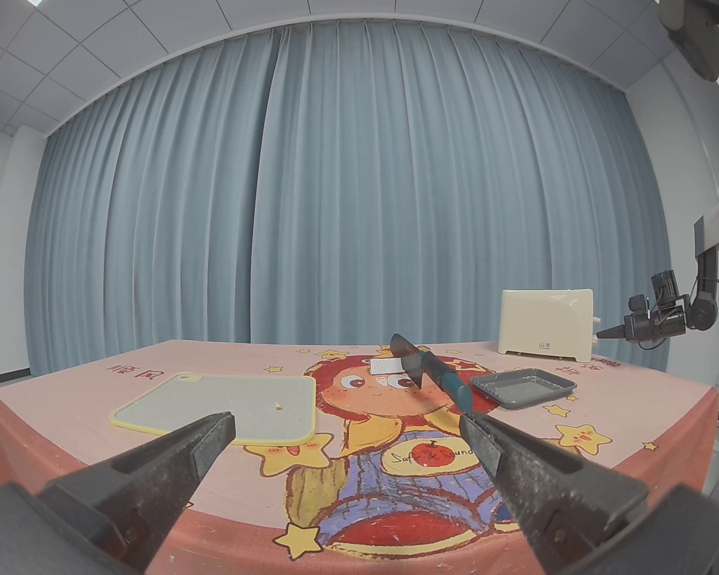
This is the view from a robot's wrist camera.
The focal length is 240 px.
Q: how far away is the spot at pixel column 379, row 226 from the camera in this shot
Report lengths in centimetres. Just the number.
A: 112.9
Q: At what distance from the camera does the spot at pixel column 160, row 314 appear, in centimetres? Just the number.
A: 106.5
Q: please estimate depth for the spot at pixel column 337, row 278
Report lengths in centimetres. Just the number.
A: 111.0
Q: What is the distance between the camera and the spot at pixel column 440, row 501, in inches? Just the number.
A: 5.5
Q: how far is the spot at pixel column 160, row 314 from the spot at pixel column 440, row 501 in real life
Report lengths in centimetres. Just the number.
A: 147.0
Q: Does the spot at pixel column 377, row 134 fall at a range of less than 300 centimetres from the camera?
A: yes
